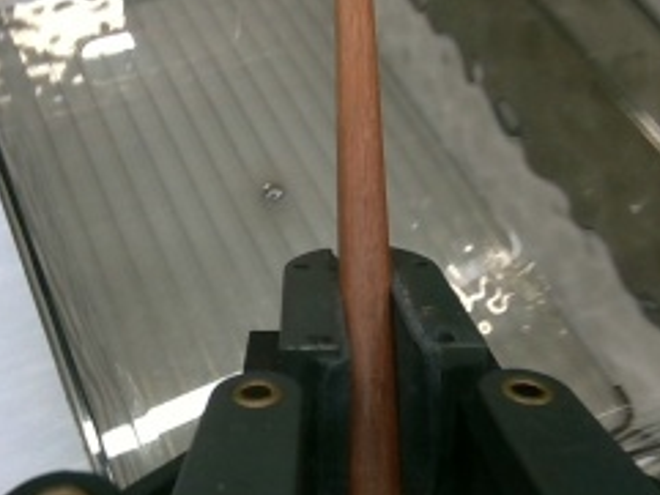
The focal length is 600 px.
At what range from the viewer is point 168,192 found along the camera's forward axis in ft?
0.70

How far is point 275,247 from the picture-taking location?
0.21 metres

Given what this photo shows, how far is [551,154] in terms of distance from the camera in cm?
19.5

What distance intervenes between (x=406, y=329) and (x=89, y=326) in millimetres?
135

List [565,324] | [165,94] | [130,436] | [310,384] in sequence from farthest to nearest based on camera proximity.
[165,94]
[565,324]
[130,436]
[310,384]

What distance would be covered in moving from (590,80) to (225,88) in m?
0.14

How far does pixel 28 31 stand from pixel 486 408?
0.25 metres

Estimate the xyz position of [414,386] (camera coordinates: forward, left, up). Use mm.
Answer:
(80, -11, -19)

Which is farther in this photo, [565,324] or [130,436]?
[565,324]

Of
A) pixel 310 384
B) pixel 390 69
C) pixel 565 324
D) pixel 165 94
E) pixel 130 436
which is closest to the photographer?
pixel 310 384

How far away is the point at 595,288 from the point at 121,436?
17.1 cm

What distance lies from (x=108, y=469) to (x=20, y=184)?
0.11 metres

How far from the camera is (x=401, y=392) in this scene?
0.277ft

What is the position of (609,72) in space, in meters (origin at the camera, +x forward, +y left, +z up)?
(0.187, -0.086, 0.054)

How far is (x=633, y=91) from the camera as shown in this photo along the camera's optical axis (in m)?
0.18

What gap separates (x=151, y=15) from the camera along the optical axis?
0.839ft

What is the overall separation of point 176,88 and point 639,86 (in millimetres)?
165

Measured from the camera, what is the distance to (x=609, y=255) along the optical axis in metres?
0.19

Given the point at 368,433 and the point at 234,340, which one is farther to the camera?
the point at 234,340

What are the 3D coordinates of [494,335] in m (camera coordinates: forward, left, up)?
(0.205, -0.056, -0.030)

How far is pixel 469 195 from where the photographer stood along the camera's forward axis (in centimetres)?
23.3

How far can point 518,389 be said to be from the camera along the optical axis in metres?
0.07

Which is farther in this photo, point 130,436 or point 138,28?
point 138,28
